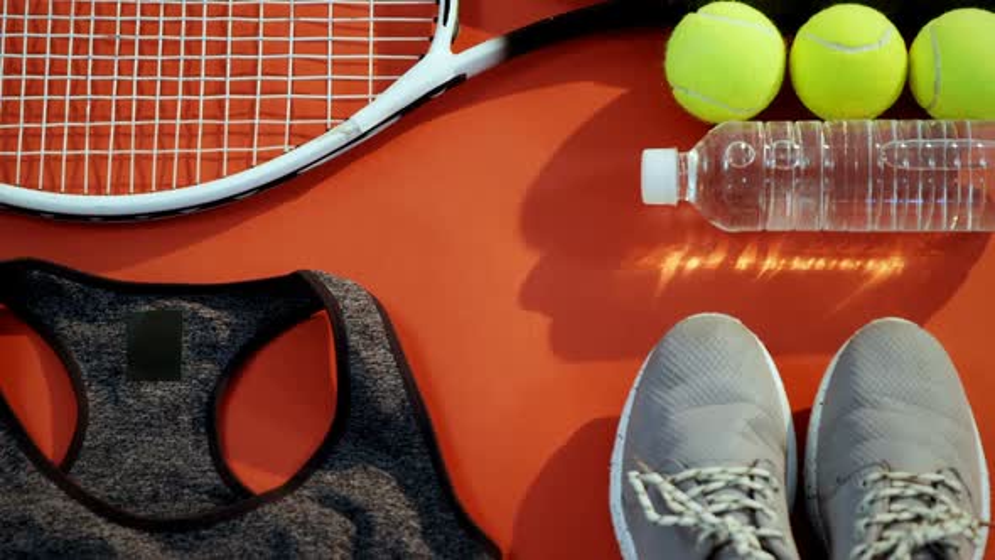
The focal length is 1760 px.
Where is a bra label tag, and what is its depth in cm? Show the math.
Position in the image: (155, 344)
Opposite edges: (152, 380), (159, 309)
Apparent size = sqrt((159 - 152)^2 + (380 - 309)^2) = 71 px
True size ≈ 4.3 cm
Depth = focal length * true size / apparent size = 1760 * 4.3 / 71 = 106.6 cm
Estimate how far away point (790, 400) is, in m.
1.050
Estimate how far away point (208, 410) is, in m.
1.055
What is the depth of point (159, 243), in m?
1.095
